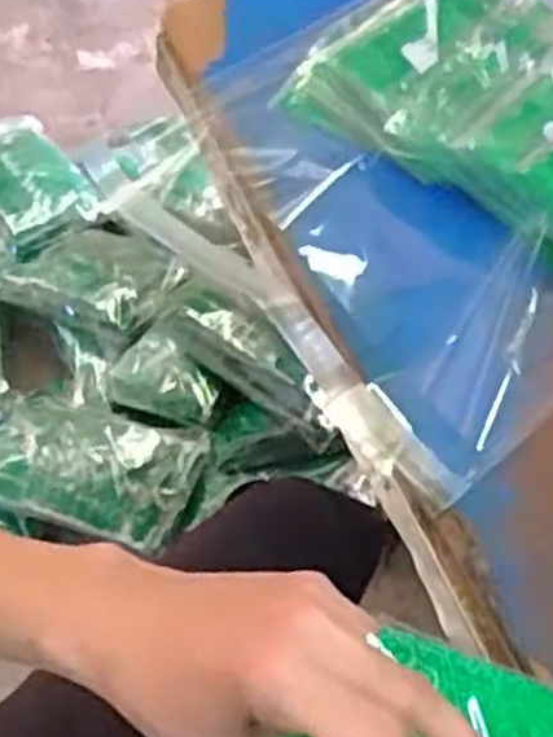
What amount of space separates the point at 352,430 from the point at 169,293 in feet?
2.73

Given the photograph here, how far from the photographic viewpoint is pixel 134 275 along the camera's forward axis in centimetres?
131.8

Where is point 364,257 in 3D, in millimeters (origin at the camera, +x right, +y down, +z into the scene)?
(47, -59, 505)

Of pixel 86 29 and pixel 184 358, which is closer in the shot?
pixel 184 358

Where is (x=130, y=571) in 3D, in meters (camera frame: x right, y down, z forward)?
(-0.058, 0.082, 0.396)

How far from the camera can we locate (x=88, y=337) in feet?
4.40

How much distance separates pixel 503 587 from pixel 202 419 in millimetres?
858

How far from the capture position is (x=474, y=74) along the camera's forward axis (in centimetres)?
55.3

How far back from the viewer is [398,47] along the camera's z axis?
569 mm

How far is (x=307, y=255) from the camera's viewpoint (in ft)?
1.61

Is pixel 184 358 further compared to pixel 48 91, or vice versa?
pixel 48 91

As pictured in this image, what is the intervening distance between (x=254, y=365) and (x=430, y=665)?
0.86 meters

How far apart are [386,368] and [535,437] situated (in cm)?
8.2

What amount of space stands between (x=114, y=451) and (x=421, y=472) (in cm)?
80.1

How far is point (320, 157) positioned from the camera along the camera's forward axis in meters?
0.58

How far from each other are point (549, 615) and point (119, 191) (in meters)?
0.34

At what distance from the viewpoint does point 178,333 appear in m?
1.26

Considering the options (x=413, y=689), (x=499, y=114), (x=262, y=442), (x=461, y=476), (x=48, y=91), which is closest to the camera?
(x=413, y=689)

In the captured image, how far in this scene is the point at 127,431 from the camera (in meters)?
1.23

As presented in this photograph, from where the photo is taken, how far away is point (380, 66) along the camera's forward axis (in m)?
0.56

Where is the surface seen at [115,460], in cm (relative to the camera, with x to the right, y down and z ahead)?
(-19.5, 11.2, 120.3)

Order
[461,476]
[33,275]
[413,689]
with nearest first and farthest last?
[413,689] < [461,476] < [33,275]

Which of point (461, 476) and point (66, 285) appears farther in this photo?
point (66, 285)
